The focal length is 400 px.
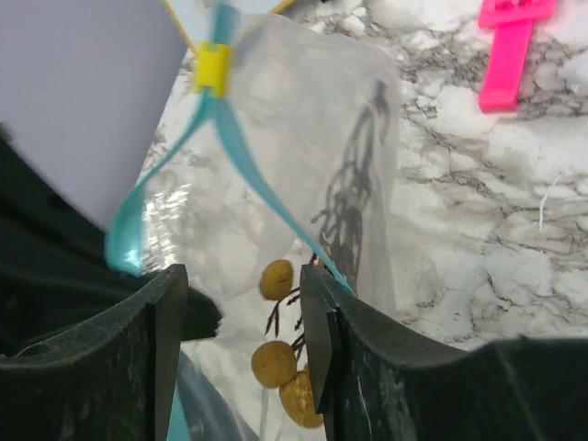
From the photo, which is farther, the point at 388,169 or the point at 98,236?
the point at 388,169

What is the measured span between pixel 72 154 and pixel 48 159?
0.113 ft

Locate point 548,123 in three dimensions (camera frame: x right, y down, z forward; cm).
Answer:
(18.1, -6.9, 29.7)

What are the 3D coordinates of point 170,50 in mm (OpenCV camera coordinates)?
(-202, -276, 633)

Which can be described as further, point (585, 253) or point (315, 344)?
point (585, 253)

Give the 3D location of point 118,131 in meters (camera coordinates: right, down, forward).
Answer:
(-0.282, -0.143, 0.621)

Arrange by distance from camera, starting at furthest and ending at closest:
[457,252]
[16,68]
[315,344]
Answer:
[16,68] > [457,252] > [315,344]

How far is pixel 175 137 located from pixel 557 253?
492 millimetres

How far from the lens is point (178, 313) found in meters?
0.129

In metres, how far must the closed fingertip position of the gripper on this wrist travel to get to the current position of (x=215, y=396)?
0.351

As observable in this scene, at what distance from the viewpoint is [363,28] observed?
1.350 ft

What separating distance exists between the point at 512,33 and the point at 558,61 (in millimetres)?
39

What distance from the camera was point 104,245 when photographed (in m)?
0.156

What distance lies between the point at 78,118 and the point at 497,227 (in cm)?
56.6

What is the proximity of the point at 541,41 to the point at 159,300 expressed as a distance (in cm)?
33.8

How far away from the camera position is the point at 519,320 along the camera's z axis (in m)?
0.286

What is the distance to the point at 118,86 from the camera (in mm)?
597

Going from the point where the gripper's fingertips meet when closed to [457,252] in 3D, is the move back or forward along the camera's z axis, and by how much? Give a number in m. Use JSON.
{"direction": "forward", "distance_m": 0.170}

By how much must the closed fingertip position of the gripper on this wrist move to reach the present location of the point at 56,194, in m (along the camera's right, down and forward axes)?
(-0.080, -0.030, 0.009)

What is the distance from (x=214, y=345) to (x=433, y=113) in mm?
336

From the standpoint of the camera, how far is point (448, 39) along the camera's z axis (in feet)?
1.161

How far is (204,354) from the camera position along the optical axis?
465 mm

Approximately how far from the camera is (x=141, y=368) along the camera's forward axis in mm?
88

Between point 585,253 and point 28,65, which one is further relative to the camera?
point 28,65

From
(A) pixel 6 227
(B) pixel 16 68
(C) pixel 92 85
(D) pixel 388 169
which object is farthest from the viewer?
(C) pixel 92 85

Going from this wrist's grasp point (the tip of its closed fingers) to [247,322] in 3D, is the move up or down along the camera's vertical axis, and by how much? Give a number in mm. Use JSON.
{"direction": "down", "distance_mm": 93}

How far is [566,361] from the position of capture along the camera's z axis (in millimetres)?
35
